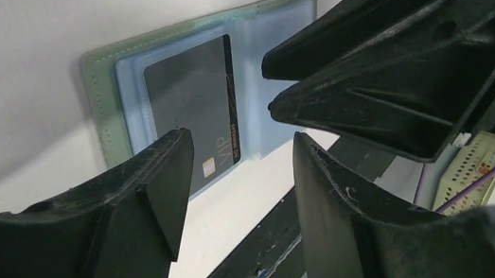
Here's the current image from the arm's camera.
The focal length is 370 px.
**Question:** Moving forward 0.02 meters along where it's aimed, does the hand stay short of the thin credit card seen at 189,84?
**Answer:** yes

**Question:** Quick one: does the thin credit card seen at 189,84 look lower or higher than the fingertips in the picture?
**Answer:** higher

